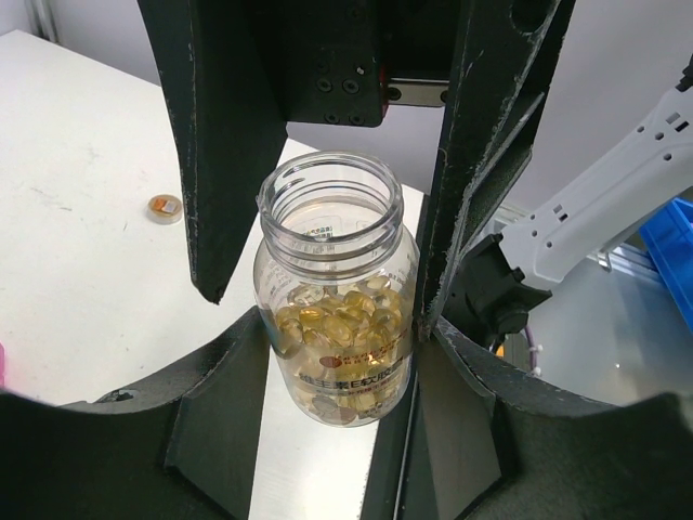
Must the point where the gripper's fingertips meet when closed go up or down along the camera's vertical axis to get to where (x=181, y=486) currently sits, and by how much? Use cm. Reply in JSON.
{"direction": "down", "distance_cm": 2.0}

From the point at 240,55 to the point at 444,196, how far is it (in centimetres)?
7.5

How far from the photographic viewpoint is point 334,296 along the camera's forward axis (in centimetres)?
11.3

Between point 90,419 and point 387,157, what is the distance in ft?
2.375

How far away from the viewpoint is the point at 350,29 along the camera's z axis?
0.131 metres

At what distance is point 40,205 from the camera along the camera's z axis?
0.477 m

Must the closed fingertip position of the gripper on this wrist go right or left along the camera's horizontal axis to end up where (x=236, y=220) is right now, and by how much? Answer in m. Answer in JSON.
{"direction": "left", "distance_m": 0.034}

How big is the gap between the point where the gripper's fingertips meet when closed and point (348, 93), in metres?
0.079

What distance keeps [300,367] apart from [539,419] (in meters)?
0.085

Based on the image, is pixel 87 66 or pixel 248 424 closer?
pixel 248 424

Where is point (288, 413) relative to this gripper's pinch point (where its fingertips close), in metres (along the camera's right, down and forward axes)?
(-0.057, 0.126, 0.264)

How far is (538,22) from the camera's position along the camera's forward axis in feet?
0.286

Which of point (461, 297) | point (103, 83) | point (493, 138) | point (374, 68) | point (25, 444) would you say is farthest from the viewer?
point (103, 83)

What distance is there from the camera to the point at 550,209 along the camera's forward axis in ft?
1.284

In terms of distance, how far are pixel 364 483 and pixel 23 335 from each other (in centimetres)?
34.4

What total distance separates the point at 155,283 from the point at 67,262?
0.299 ft

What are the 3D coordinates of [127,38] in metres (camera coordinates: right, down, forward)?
(-0.362, -0.372, 0.685)

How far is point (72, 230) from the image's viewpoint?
46.9 centimetres

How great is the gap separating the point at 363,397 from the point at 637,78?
2.142ft

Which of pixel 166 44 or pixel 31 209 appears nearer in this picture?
pixel 166 44

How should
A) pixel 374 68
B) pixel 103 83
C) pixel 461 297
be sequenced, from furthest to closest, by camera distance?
pixel 103 83 → pixel 461 297 → pixel 374 68

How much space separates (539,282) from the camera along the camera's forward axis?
40.5cm

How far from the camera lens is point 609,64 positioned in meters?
0.563

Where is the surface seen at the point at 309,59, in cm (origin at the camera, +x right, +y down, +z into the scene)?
(-1.3, -7.0, 14.3)

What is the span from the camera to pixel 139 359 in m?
0.404

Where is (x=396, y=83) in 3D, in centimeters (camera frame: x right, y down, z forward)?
(1.7, -6.5, 15.2)

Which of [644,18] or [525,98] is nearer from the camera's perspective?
[525,98]
